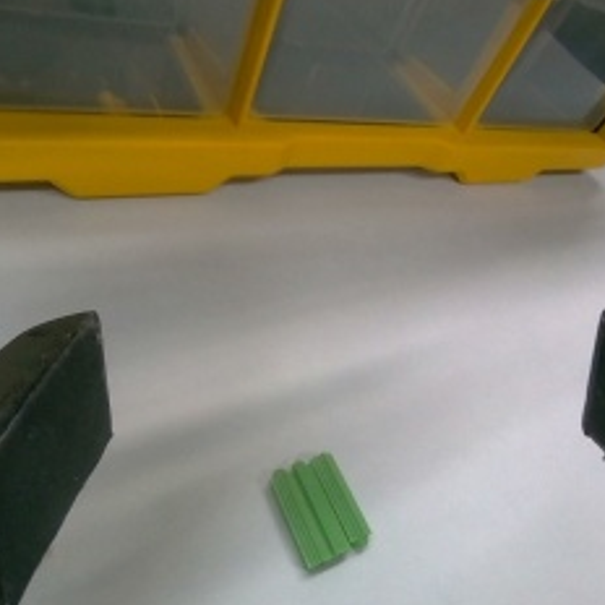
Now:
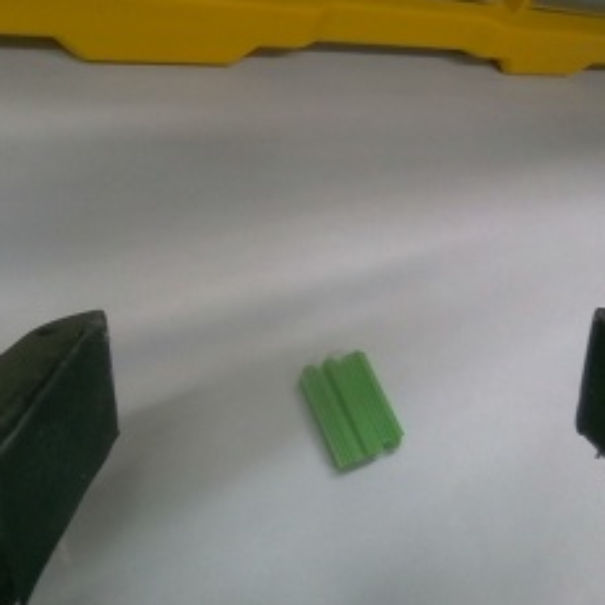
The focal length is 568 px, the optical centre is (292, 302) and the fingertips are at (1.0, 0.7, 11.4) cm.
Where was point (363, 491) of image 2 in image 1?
[333, 591]
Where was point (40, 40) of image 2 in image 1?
[37, 184]
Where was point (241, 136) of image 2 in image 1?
[216, 256]
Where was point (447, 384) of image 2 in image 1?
[414, 481]
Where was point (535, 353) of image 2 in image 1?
[503, 445]
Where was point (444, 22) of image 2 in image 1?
[399, 145]
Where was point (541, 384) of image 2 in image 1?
[510, 476]
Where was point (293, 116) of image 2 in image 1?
[265, 234]
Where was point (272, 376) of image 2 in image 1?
[243, 481]
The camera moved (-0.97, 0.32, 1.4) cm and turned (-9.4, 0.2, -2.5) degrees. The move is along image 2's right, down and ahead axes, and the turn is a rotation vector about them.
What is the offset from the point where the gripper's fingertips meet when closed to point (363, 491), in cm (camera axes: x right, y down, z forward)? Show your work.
Same point in image 1: (333, 591)
Lens distortion: small
Corrected for the turn = (333, 591) rotated by (9.4, -0.2, 2.5) degrees = (319, 483)
Parallax in x = 319 − 363 = -44 px
Pixels from centre = 319 − 292 = 27 px
Depth = (focal length × move right − pixels from centre × move ahead) ÷ parallax = (568 × (-0.97) − 27 × 1.4) ÷ (-44) = (-550.96 − 37.8) ÷ (-44) = -588.76 ÷ (-44) = 13.4 cm
Right of the camera = (x − centre x) × depth ÷ focal length = (363 − 292) × 13.4 ÷ 568 = 1.7 cm
Down from the camera = (y − centre y) × depth ÷ focal length = (491 − 302) × 13.4 ÷ 568 = 4.5 cm
Offset = (right, down, depth) − fingertips = (1.7, 4.5, 13.4) − (1.0, 0.7, 11.4) = (0.7, 3.8, 2.0) cm
Would closing now pinch that exact spot? no
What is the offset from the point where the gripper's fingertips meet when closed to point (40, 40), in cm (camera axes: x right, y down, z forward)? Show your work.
Same point in image 1: (37, 184)
Lens distortion: small
Corrected for the turn = (37, 184) rotated by (9.4, -0.2, 2.5) degrees = (29, 70)
Parallax in y = 70 − 40 = 30 px
Pixels from centre = 70 − 302 = -232 px
Depth = (focal length × move down − pixels from centre × move ahead) ÷ parallax = (568 × 0.32 − (-232) × 1.4) ÷ 30 = (181.76 − (-324.8)) ÷ 30 = 506.56 ÷ 30 = 16.9 cm
Right of the camera = (x − centre x) × depth ÷ focal length = (40 − 292) × 16.9 ÷ 568 = -7.5 cm
Down from the camera = (y − centre y) × depth ÷ focal length = (40 − 302) × 16.9 ÷ 568 = -7.8 cm
Offset = (right, down, depth) − fingertips = (-7.5, -7.8, 16.9) − (1.0, 0.7, 11.4) = (-8.5, -8.5, 5.5) cm
Would closing now pinch that exact spot? no
